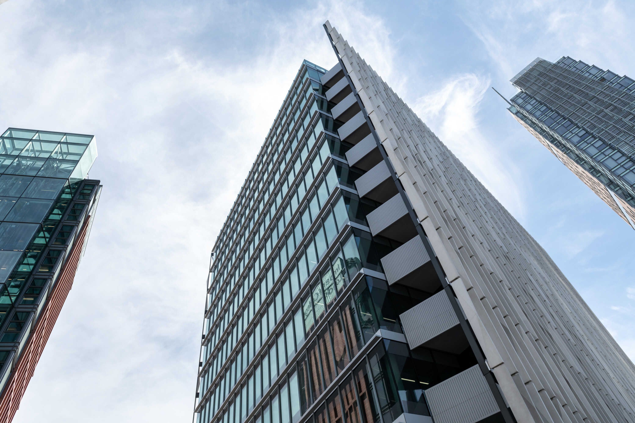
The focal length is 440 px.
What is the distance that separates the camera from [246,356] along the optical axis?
30.7 meters

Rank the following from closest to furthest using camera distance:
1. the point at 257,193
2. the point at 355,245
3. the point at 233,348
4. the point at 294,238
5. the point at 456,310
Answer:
the point at 456,310 → the point at 355,245 → the point at 294,238 → the point at 233,348 → the point at 257,193

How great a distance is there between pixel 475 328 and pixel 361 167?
1407 centimetres

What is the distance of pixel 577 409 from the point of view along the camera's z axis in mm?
14648

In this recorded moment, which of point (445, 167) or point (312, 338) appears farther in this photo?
point (445, 167)

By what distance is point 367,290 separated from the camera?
62.2 ft

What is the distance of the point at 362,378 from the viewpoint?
1714cm

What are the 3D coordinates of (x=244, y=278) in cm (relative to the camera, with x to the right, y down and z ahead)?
(-639, 580, 3819)

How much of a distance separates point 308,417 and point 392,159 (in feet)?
44.0

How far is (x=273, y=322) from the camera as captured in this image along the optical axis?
27.7 metres

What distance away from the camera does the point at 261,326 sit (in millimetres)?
29688

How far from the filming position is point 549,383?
14781 millimetres

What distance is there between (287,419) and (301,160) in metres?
18.1

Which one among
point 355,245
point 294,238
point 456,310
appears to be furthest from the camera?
point 294,238

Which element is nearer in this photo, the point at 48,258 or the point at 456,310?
the point at 456,310

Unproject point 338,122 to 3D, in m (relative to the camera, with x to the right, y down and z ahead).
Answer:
(1.51, -6.53, 32.16)

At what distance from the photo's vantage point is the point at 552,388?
48.4 feet

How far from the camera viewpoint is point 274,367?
83.1 feet

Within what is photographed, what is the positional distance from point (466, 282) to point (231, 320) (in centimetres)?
2544

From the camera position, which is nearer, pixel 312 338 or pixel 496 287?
pixel 496 287

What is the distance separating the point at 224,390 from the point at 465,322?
78.6 ft

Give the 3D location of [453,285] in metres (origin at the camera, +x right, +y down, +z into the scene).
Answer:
(5.13, 2.77, 16.47)

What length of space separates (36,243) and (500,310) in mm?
34249
